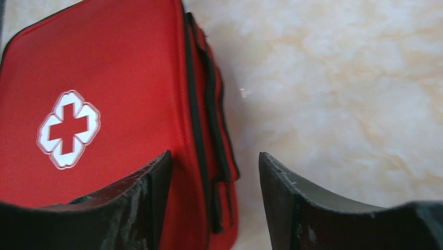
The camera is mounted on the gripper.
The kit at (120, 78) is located 99 mm from the end effector's fingertips.
